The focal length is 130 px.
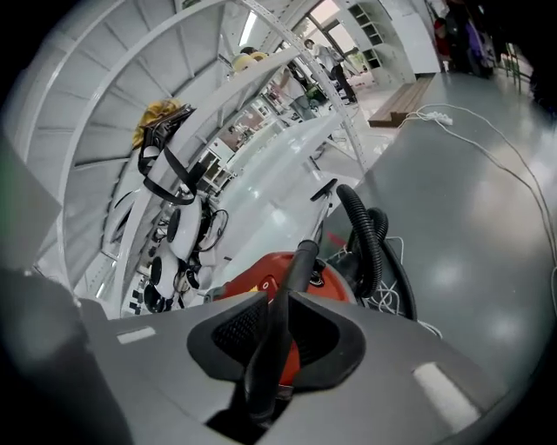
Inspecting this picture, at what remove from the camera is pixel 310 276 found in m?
0.150

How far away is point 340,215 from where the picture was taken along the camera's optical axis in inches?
25.24

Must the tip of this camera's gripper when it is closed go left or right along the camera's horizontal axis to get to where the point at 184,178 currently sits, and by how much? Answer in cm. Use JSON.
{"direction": "left", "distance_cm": 27.9}

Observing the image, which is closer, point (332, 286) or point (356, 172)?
point (332, 286)

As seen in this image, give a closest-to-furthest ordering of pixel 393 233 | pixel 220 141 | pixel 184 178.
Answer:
1. pixel 184 178
2. pixel 393 233
3. pixel 220 141

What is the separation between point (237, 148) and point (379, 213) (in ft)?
17.692

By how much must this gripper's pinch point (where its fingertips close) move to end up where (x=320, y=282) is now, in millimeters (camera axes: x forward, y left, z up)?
(80, -70, -34)

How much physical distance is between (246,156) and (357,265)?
110.4 cm

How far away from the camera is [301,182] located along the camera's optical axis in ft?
4.105

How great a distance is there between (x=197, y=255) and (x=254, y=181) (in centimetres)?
47.2

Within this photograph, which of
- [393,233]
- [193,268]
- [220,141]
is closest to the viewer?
[393,233]

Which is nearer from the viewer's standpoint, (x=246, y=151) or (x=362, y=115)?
(x=246, y=151)

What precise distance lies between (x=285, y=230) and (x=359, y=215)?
800 mm

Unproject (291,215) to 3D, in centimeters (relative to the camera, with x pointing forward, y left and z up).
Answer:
(107.4, -9.7, 7.6)

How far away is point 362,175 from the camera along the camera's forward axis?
0.686 metres

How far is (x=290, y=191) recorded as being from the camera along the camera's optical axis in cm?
130.3

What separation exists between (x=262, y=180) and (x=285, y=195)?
0.723m

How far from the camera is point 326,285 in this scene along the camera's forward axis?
0.612 ft

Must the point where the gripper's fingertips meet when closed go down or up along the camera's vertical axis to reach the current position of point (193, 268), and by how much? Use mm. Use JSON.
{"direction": "down", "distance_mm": 175}

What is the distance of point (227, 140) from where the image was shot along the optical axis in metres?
4.219

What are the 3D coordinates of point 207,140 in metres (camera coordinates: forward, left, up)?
(0.777, 0.514, 0.609)

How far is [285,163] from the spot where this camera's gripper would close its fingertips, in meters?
0.536

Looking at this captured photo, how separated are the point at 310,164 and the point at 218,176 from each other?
462.8 cm

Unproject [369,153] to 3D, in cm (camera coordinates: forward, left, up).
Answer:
(108.9, -91.9, 73.5)

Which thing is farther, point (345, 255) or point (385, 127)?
point (385, 127)

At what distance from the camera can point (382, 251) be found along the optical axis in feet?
1.395

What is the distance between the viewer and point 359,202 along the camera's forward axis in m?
0.239
